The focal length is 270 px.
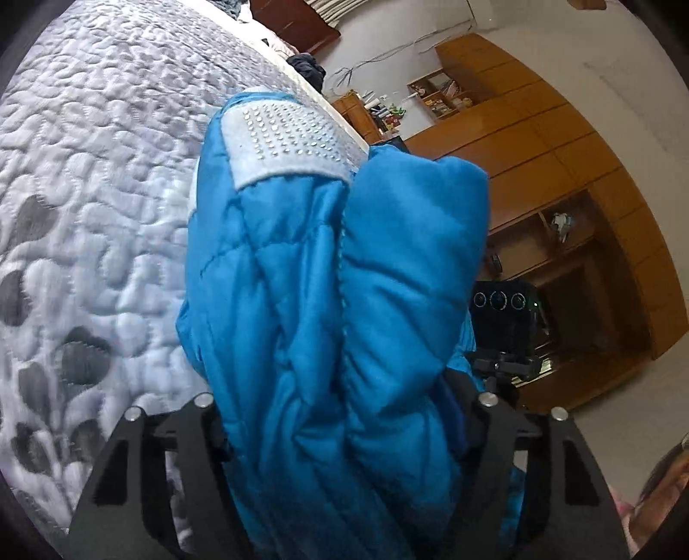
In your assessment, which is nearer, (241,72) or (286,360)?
(286,360)

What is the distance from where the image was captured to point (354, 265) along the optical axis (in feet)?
0.27

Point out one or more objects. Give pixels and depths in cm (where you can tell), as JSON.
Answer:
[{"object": "puffy blue quilted jacket", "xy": [336, 302], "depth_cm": 8.3}, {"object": "grey-and-white quilted bed", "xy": [95, 172]}, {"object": "tripod", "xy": [506, 365]}]

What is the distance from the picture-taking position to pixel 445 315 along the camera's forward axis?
0.07 m

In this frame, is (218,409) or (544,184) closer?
(218,409)

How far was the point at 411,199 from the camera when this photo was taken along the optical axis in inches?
2.86

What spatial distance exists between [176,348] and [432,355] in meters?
0.11

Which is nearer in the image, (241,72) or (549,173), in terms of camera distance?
(241,72)

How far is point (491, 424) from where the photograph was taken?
0.06m

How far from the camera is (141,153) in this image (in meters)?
0.12

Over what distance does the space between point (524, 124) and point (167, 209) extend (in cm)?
254.6

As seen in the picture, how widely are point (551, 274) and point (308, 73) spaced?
234.1 centimetres

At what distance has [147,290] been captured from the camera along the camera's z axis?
3.89 inches

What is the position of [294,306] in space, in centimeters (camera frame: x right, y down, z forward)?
(-1.5, 0.7, 7.9)

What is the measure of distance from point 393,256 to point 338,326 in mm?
28

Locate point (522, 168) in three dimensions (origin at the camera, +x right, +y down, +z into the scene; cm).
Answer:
(139.2, -91.1, 160.4)

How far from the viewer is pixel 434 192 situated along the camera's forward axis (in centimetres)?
7.1

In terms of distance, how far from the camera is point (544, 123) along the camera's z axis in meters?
1.46
